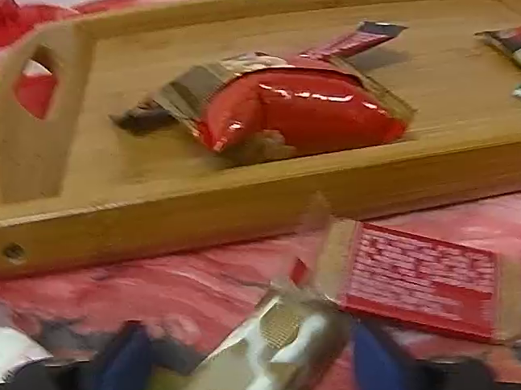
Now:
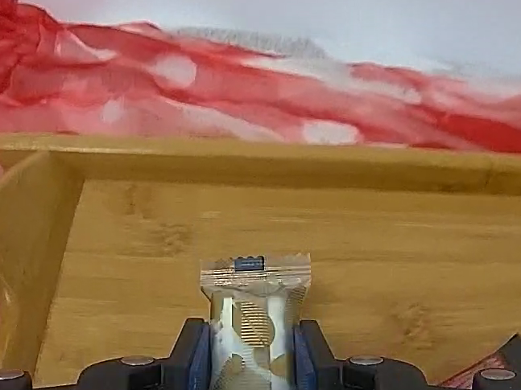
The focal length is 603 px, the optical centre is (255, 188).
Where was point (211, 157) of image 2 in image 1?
[173, 9]
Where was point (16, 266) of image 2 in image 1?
[66, 57]
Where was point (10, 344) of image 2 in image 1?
[68, 82]
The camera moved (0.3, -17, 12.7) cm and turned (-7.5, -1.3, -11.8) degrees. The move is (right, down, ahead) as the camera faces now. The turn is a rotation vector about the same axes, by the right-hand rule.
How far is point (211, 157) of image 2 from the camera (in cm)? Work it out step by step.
Same point in image 1: (173, 9)
Lens distortion: too large to triangulate
Depth by eye ≈ 25.6 cm
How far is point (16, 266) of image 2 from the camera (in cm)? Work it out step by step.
Same point in image 1: (66, 57)
Lens distortion: too large to triangulate
Depth by eye ≈ 20.1 cm
